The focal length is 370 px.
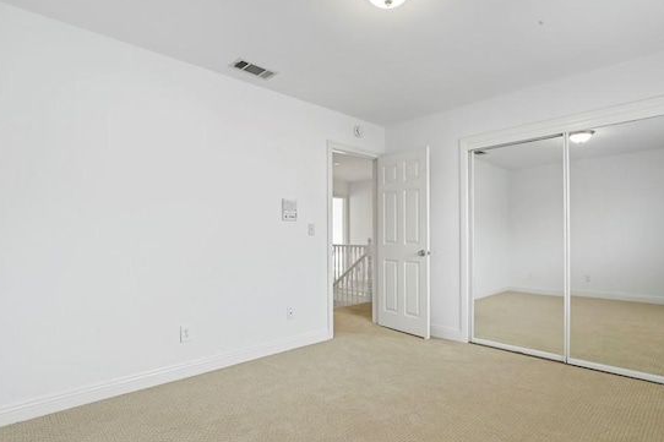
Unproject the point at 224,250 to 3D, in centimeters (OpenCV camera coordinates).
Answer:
(-93, 26, 326)

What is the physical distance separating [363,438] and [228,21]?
2699 mm

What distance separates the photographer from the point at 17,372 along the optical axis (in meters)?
2.34

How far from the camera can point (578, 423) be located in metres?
2.07

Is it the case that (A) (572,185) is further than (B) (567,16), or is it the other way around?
(A) (572,185)

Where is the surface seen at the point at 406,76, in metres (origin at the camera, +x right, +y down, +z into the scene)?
(0.66, -1.27, 3.24)

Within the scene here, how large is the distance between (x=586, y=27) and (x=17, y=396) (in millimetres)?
4324

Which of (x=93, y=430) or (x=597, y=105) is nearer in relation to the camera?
(x=93, y=430)

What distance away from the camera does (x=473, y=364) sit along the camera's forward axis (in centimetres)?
311

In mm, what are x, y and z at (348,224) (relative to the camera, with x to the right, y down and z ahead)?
(470, 113, 9790)

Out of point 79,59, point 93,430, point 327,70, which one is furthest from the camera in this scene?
point 327,70

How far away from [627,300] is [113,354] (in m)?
4.20

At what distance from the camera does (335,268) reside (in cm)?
684

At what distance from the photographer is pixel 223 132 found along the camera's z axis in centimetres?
330

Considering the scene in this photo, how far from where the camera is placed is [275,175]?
3.64m

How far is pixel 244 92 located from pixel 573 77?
2.93m

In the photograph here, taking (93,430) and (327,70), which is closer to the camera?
(93,430)

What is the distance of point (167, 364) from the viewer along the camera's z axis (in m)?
2.91

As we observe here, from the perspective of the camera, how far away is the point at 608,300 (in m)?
3.13

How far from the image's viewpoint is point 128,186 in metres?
2.78

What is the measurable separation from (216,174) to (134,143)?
0.64m

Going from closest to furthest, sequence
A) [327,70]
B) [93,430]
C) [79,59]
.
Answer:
[93,430] < [79,59] < [327,70]

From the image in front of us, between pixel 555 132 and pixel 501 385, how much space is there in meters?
2.27
